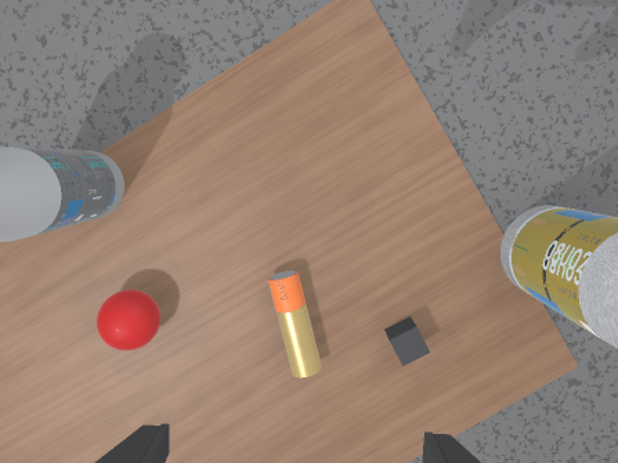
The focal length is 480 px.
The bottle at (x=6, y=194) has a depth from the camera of 21 centimetres.
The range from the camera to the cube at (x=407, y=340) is 32 centimetres.
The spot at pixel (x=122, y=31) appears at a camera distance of 31 centimetres.
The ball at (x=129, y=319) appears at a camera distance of 30 centimetres.
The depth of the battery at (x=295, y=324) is 32 centimetres.
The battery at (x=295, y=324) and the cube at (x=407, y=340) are 8 centimetres apart.
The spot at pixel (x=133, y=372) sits 34 centimetres from the camera.
